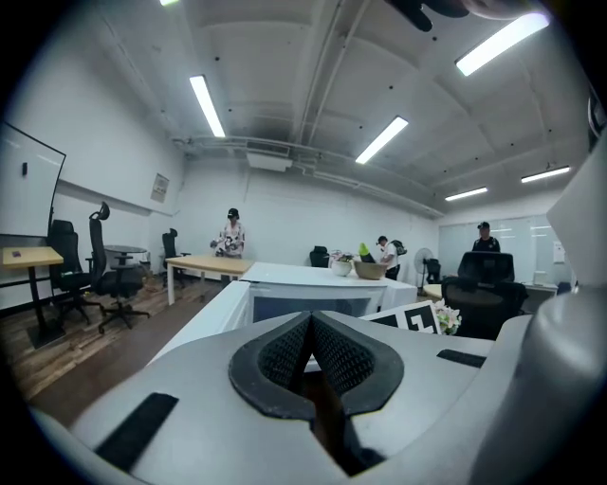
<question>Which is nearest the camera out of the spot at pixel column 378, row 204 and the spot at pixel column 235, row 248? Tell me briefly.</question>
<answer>Going with the spot at pixel column 235, row 248.</answer>
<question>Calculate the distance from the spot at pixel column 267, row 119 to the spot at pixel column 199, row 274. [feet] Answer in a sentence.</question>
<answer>They're about 12.9 feet apart.</answer>
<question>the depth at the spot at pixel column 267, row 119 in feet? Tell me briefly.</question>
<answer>Close to 7.6 feet.</answer>
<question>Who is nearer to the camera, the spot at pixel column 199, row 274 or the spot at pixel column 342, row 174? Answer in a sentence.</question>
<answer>The closer one is the spot at pixel column 199, row 274.</answer>
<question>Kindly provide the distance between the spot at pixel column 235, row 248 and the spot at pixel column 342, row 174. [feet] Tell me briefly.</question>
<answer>Somewhere around 10.7 feet.</answer>
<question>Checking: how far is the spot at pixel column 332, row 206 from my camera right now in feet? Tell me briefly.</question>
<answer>About 12.2 feet.</answer>
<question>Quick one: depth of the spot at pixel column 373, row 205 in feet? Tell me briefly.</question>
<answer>Roughly 12.9 feet from the viewpoint.</answer>
